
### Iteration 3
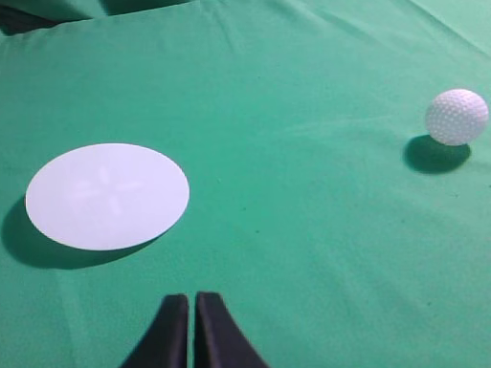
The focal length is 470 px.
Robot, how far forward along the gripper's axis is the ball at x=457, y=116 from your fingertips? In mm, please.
229 mm
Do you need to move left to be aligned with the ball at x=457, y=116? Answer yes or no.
No

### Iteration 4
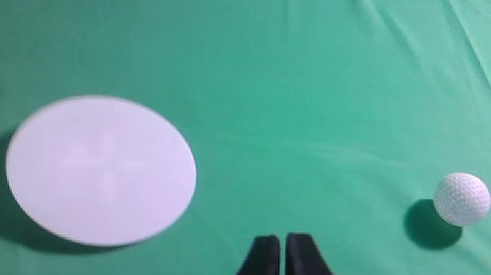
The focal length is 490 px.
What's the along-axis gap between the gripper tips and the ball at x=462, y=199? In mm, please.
216 mm

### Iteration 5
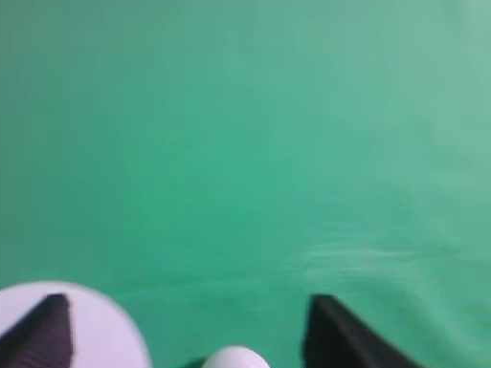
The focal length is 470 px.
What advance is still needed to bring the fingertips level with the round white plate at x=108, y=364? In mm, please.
101 mm
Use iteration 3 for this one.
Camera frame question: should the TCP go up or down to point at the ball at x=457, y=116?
Up
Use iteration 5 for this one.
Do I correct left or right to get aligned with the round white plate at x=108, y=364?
Left
